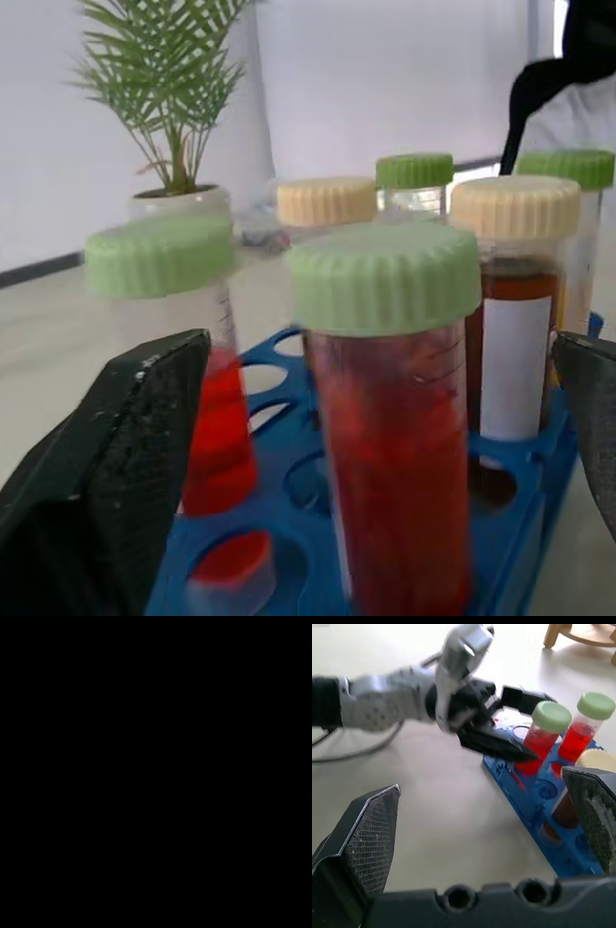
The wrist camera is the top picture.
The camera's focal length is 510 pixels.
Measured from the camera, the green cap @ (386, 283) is 7.9cm away.
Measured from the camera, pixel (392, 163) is 22.0cm away.
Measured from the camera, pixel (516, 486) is 13.7cm away.
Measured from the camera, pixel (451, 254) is 8.1cm away.
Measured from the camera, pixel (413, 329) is 8.1cm away.
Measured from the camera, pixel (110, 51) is 41.8cm away.
